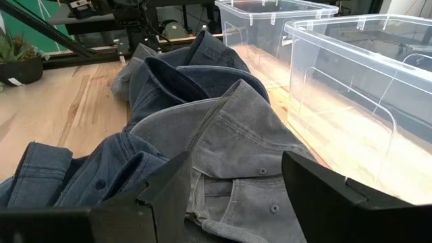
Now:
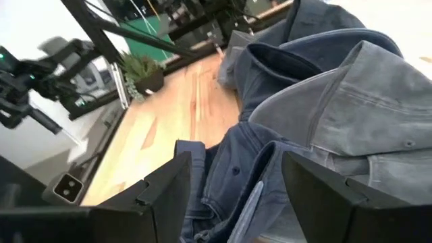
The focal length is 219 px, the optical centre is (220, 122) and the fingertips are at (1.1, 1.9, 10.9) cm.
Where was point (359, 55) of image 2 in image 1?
[236, 90]
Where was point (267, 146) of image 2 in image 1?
[135, 157]
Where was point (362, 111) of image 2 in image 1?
[233, 139]
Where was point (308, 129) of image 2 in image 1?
[187, 148]
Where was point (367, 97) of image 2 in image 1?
[239, 127]
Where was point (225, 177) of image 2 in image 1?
[84, 190]
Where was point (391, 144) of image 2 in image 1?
[251, 170]
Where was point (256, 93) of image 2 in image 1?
[146, 108]
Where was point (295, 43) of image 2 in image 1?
[190, 68]
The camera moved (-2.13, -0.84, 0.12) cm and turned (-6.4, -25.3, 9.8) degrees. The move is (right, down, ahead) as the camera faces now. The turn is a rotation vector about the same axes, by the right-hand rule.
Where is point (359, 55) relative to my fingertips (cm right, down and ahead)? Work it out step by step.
In image 1: (236, 90)
Lens distortion: small
Without the rotation = (236, 90) rotated by (6.4, 25.3, -9.8) degrees = (336, 46)
Parallax in x = 336 − 359 = -23 px
Pixels from centre = 336 − 220 = 116 px
Depth = (focal length × move right − pixels from centre × move ahead) ÷ parallax = (219 × (-2.13) − 116 × 0.12) ÷ (-23) = (-466.47 − 13.92) ÷ (-23) = -480.39 ÷ (-23) = 20.9 cm
Right of the camera = (x − centre x) × depth ÷ focal length = (359 − 220) × 20.9 ÷ 219 = 13.3 cm
Down from the camera = (y − centre y) × depth ÷ focal length = (55 − 122) × 20.9 ÷ 219 = -6.4 cm
Offset = (right, down, depth) − fingertips = (13.3, -6.4, 20.9) − (1.1, 1.9, 10.9) = (12.2, -8.3, 10.0) cm
If I closed now, would that point be between the fingertips? no
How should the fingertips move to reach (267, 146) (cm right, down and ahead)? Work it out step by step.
In image 1: (135, 157)
Lens distortion: small
Without the rotation = (135, 157) rotated by (6.4, 25.3, -9.8) degrees = (240, 136)
Parallax in x = 240 − 267 = -27 px
Pixels from centre = 240 − 220 = 20 px
Depth = (focal length × move right − pixels from centre × move ahead) ÷ parallax = (219 × (-2.13) − 20 × 0.12) ÷ (-27) = (-466.47 − 2.4) ÷ (-27) = -468.87 ÷ (-27) = 17.4 cm
Right of the camera = (x − centre x) × depth ÷ focal length = (267 − 220) × 17.4 ÷ 219 = 3.7 cm
Down from the camera = (y − centre y) × depth ÷ focal length = (146 − 122) × 17.4 ÷ 219 = 1.9 cm
Offset = (right, down, depth) − fingertips = (3.7, 1.9, 17.4) − (1.1, 1.9, 10.9) = (2.6, 0.0, 6.5) cm
If I closed now, would that point be between the fingertips? no
